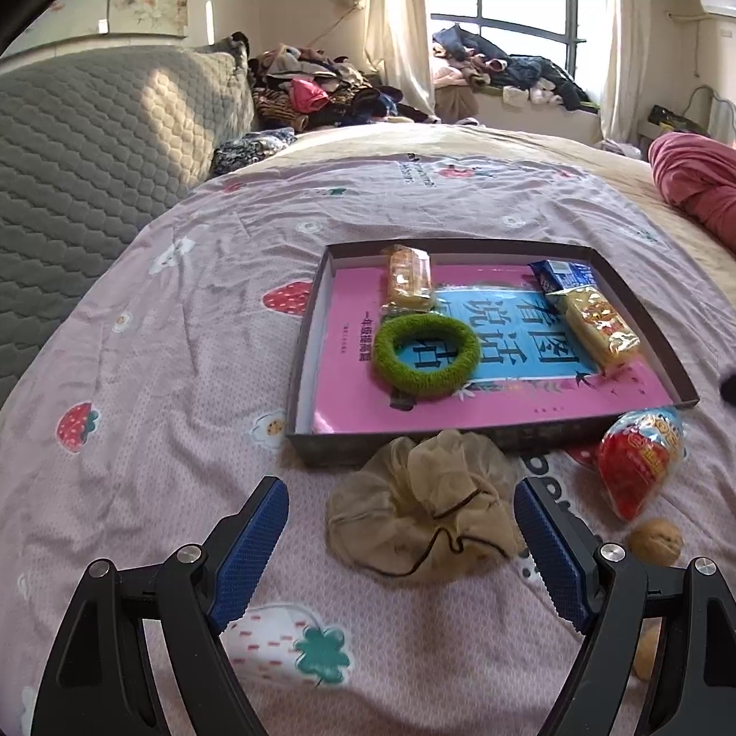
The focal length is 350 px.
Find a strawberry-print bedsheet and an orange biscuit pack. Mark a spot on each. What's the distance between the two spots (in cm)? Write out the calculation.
Strawberry-print bedsheet: at (144, 362), depth ~ 26.9 cm
Orange biscuit pack: at (408, 278), depth ~ 29.7 cm
Difference in the image plane ~ 26.4 cm
Depth difference = 29.7 - 26.9 = 2.8 cm
Straight-line distance = sqrt(difference in the image plane**2 + depth difference**2) = sqrt(26.4**2 + 2.8**2) = 26.5 cm
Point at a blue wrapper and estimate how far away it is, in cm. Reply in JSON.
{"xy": [563, 275], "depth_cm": 30.7}
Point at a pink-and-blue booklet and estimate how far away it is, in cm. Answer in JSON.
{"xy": [500, 390], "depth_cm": 24.8}
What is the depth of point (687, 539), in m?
0.156
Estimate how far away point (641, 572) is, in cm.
6.0
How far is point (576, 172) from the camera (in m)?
0.658
